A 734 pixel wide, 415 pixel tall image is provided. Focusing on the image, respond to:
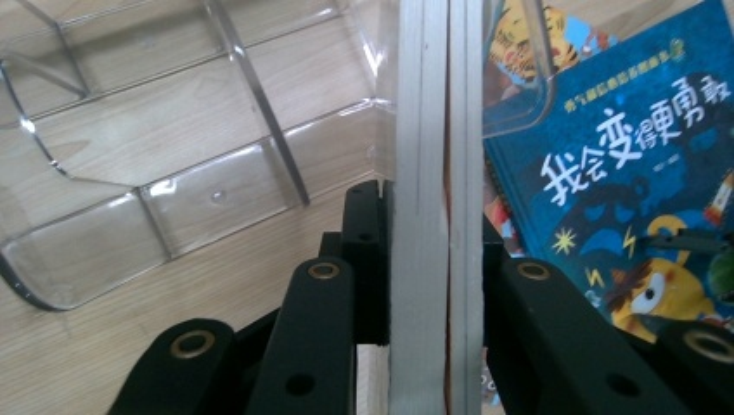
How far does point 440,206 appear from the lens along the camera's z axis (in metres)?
0.07

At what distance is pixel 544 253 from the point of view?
0.24 metres

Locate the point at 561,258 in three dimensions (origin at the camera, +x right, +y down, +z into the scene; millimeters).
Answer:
(129, 34, 248)

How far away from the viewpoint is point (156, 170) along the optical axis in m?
0.22

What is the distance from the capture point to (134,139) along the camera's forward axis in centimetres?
21.6

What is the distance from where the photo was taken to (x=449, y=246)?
0.07m

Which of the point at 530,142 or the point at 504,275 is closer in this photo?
the point at 504,275

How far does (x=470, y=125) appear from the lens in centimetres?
7.2

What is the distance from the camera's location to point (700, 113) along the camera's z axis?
0.27 meters

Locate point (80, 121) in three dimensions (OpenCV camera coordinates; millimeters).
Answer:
(-161, -48, 210)

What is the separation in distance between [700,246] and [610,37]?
0.494 feet

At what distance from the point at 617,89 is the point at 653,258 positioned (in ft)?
0.40

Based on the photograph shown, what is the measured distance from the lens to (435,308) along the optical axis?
7.0 centimetres

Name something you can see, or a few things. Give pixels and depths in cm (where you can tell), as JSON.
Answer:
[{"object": "clear rack", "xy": [175, 197]}, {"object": "white book", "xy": [431, 156], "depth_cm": 7.1}]

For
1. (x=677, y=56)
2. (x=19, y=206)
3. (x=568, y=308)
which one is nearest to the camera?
(x=568, y=308)

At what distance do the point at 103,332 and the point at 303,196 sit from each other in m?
0.14

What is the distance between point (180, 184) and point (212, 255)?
0.151ft

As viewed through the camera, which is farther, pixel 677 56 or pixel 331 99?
pixel 677 56
